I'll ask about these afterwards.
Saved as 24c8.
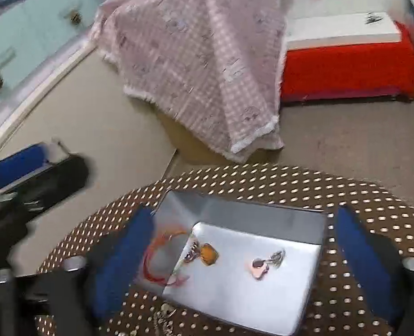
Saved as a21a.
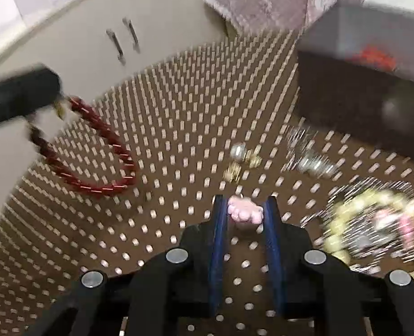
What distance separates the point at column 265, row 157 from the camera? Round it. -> Looks like 19 cm.
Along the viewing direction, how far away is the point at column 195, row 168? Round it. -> Approximately 20 cm.
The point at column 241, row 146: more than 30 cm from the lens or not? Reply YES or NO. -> NO
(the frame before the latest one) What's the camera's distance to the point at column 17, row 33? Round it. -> That's 69 cm.
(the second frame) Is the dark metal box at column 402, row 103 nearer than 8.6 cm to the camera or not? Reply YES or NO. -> NO
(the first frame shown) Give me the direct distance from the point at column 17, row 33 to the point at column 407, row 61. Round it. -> Approximately 158 cm.
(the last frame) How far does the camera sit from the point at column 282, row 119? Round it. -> Close to 21 cm.
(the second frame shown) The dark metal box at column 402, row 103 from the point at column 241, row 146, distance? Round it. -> Straight line: 12 cm.
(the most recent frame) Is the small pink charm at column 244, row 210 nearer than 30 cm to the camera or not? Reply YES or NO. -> YES
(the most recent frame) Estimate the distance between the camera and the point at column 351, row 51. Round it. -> It's 21 cm away.
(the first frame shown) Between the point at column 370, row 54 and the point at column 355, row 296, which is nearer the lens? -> The point at column 355, row 296, by the look of it.
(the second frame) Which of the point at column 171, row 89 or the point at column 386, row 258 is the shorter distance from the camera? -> I'd say the point at column 386, row 258.
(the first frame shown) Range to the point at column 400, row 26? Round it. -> Approximately 104 cm.
